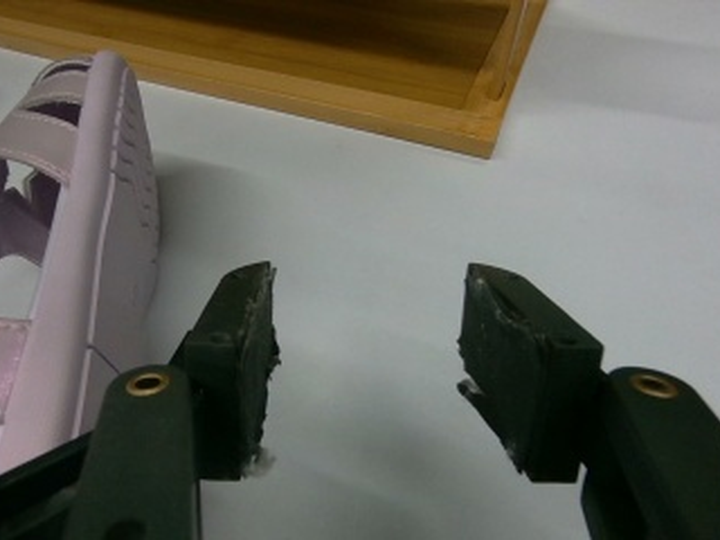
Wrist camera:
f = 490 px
The spot at pixel column 219, row 140 and the spot at pixel column 651, row 403 differ in depth, and the closer of them is the spot at pixel column 651, row 403.
Looking through the camera, the spot at pixel column 586, row 428 is about seventy-four millimetres away.
In this image, the depth of the spot at pixel column 293, row 473 is roughly one hundred thirty-six millimetres.
Of the spot at pixel column 599, row 66 and the spot at pixel column 424, row 147, the one in front from the camera's view is the spot at pixel column 424, row 147.
In this image, the depth of the spot at pixel column 709, row 172 is roughly two hundred twenty-three millimetres.
From the spot at pixel column 586, row 428 to the spot at pixel column 219, row 140 it is two hundred eight millimetres.
